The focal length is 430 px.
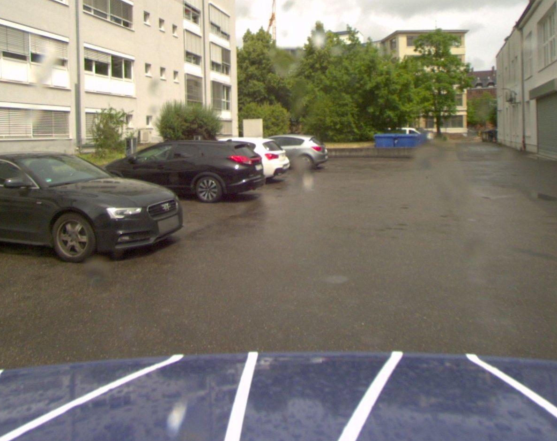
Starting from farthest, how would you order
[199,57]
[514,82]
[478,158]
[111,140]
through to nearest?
[514,82], [199,57], [478,158], [111,140]

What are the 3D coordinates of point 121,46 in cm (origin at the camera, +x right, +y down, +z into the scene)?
(-838, -914, 2083)

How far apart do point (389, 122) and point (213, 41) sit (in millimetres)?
14973

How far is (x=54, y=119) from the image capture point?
17.2 meters

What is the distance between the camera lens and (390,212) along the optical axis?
884 centimetres

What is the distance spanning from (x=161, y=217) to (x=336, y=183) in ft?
28.7

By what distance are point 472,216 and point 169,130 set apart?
15.0 metres

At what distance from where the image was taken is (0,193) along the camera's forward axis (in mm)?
5394

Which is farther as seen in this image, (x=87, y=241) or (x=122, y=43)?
(x=122, y=43)

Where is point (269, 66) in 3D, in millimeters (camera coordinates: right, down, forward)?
(-1117, -16740, 44294)

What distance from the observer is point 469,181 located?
13.7 meters

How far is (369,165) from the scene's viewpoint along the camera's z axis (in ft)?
65.0

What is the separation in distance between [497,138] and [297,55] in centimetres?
2616

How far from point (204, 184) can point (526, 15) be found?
26043 millimetres

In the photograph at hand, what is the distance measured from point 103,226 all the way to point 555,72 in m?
23.1

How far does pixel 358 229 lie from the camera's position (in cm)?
755

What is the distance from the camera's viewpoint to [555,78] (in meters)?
20.7

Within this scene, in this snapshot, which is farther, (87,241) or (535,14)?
(535,14)

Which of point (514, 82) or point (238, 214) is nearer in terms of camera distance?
point (238, 214)

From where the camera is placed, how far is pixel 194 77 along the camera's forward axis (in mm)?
28983

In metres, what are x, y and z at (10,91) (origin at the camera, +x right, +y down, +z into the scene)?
(-10.11, -4.77, 14.80)

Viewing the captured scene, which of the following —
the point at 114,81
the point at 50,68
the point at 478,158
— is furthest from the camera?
the point at 478,158

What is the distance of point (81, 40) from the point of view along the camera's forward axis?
59.1 feet
